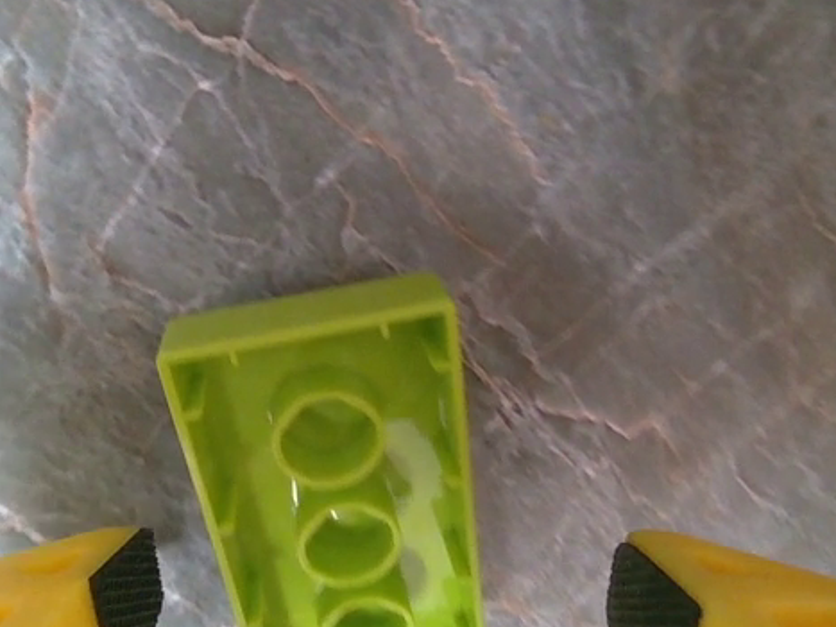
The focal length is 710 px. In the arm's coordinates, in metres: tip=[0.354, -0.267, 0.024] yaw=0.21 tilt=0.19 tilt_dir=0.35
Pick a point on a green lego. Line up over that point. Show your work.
Green lego: at (330, 500)
Spot straight below the gripper: (383, 565)
Offset right in the image ≈ -0.007 m
Offset up in the image ≈ 0.013 m
Image right, in the arm's axes = (cos(yaw), sin(yaw)) = (cos(0.21), sin(0.21)) = (0.978, 0.208)
Image up, in the arm's axes = (-sin(yaw), cos(yaw)) = (-0.208, 0.978)
Move = offset right × image right + offset up × image up = -0.007 × (0.978, 0.208) + 0.013 × (-0.208, 0.978) = (-0.010, 0.011) m
New position = tip + move = (0.354, -0.267) + (-0.010, 0.011) = (0.344, -0.256) m
Distance to move = √((-0.010)² + 0.011²) = 0.015 m
Lined up to begin with (within 0.02 m)? 0.015 < 0.02, so yes
